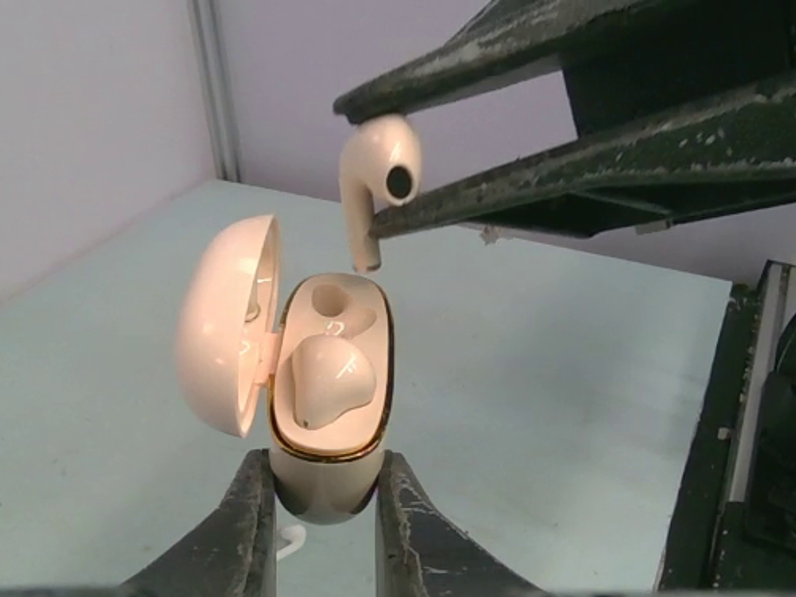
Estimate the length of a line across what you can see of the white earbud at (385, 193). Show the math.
True size ≈ 1.4 cm
Opposite edges: (340, 193), (415, 193)
Size in pixels = 415 - 340 = 75 px
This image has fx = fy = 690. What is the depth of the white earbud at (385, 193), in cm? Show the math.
Distance from the camera = focal length × true size / size in pixels = 690 × 1.4 / 75 = 12.9 cm
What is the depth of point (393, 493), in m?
0.115
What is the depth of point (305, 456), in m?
0.116
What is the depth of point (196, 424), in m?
0.587
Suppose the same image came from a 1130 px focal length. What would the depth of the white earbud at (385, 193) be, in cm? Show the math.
Distance from the camera = focal length × true size / size in pixels = 1130 × 1.4 / 75 = 21.1 cm
